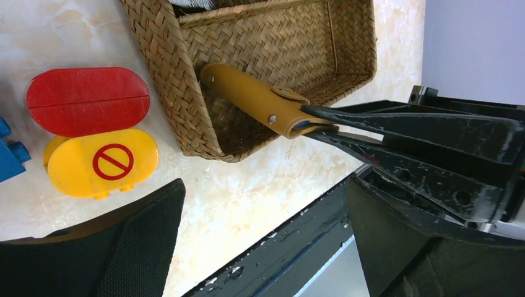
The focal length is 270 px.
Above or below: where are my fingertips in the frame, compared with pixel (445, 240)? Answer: In the frame, the fingertips are above pixel (445, 240).
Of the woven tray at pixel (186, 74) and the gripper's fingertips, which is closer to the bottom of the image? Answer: The gripper's fingertips are nearer the bottom of the image than the woven tray at pixel (186, 74).
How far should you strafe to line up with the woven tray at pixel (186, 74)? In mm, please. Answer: Close to 51 mm to the left.
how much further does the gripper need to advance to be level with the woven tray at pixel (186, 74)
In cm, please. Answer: 6 cm along the approach axis.
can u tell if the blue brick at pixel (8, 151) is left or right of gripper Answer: I'd say left.
